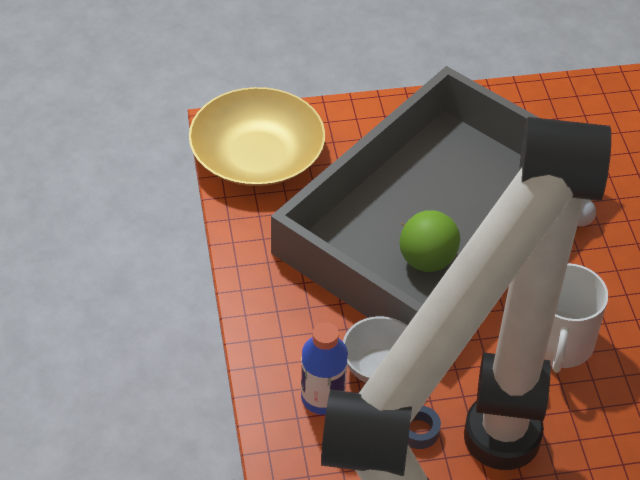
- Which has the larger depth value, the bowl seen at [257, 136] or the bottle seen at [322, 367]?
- Farther: the bowl
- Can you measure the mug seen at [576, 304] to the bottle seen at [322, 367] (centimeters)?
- Estimated: 37 centimeters.
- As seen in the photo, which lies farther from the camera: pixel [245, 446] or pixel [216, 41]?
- Pixel [216, 41] lies farther out.
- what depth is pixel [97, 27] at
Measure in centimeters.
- 333 centimeters from the camera.
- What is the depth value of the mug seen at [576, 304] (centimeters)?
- The depth is 183 centimeters.
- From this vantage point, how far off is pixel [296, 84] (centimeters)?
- It's 321 centimeters away.
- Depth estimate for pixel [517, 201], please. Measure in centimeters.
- Close to 131 centimeters.
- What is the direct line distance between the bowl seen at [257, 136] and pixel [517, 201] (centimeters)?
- It's about 79 centimeters.
